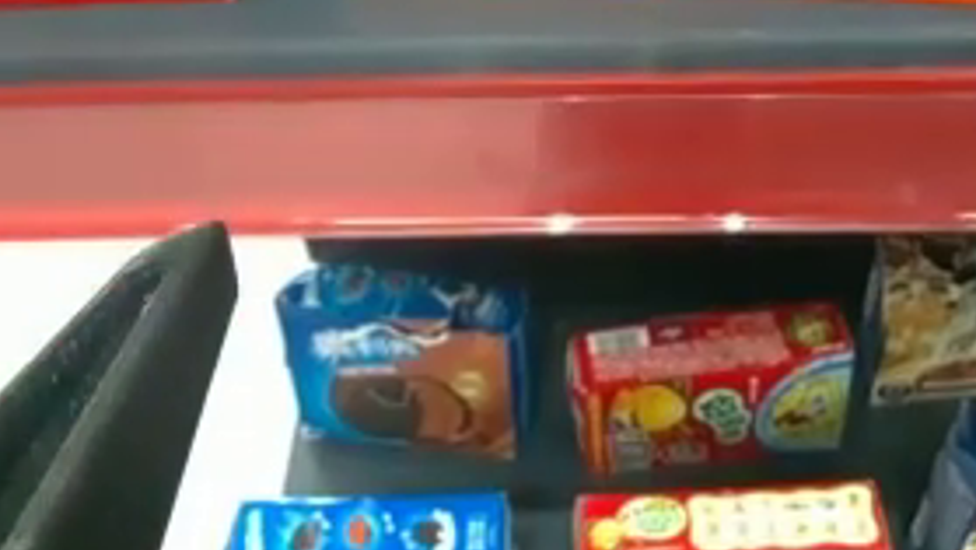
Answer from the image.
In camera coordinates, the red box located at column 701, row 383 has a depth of 59cm.
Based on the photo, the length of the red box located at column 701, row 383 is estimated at 15cm.
